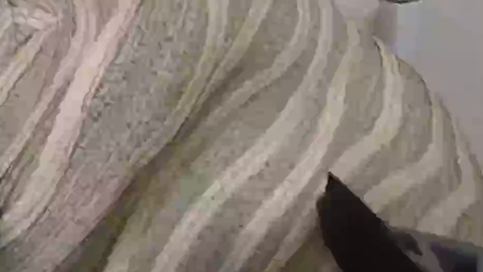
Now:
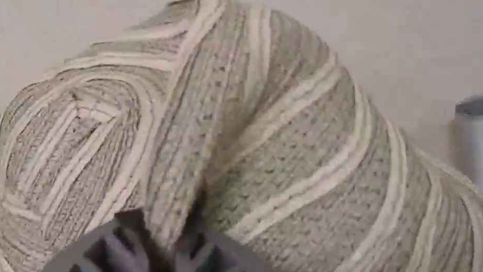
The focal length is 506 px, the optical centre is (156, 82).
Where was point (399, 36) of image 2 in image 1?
out of view
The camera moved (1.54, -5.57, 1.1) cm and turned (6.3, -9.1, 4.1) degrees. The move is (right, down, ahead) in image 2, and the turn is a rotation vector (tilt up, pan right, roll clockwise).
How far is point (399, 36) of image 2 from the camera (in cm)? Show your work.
Match in image 1: out of view, so can't triangulate
Depth by eye ≈ 32.2 cm
